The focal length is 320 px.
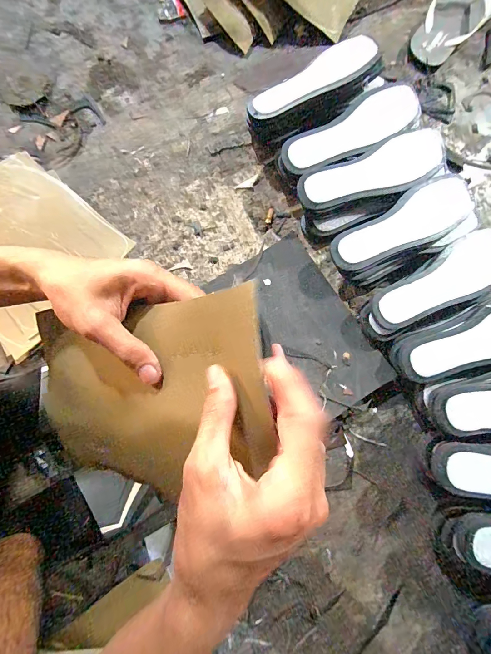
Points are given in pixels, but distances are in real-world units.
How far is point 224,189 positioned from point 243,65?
1.054 ft

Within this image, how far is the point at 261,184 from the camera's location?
0.59m

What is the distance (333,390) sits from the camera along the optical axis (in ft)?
1.67

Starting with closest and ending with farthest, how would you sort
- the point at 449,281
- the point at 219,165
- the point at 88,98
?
the point at 449,281 < the point at 219,165 < the point at 88,98

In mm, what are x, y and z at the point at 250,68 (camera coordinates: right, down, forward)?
(12, -556, 670)

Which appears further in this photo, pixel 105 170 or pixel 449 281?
pixel 105 170

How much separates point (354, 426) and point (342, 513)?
0.426 feet

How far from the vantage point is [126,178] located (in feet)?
1.90

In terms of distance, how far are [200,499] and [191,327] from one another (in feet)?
0.36

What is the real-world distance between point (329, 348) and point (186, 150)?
1.449ft

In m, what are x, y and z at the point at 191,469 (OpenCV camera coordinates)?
(-0.030, 0.081, 0.189)

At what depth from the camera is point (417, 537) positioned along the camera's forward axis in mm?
479

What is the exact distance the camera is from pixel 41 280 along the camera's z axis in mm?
249

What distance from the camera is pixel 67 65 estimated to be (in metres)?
0.67

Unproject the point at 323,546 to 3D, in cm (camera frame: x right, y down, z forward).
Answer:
(11.9, 33.1, 50.4)

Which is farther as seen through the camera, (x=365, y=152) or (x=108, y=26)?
(x=108, y=26)

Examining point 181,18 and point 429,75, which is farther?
point 181,18

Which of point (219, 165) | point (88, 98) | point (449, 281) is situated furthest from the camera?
point (88, 98)

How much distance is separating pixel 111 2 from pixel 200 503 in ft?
3.20

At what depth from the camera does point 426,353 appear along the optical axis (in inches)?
18.90

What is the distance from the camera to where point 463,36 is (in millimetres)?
592

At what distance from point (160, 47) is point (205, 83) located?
0.14 m

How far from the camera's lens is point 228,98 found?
2.041 feet
